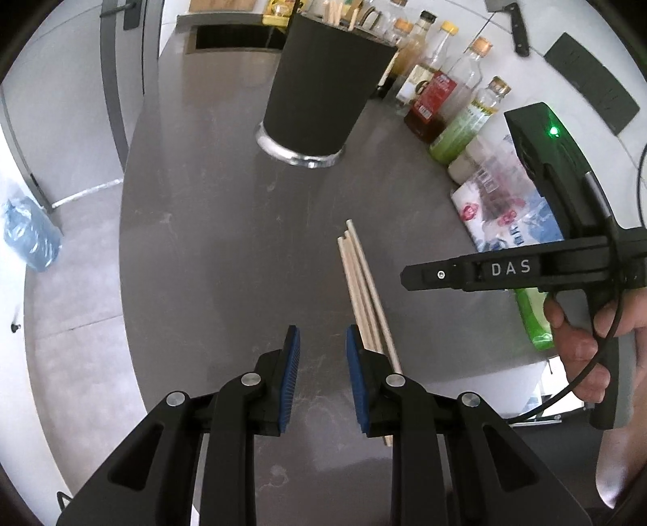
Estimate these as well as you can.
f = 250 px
closer one? point column 504, row 117 / point column 195, row 156
Answer:
Point column 195, row 156.
Work out which of point column 147, row 310 and point column 386, row 179 is closer to the camera.
Answer:
Point column 147, row 310.
What's the range from the camera to point column 330, row 381? Don't use digits.
Answer:
Eighteen centimetres.
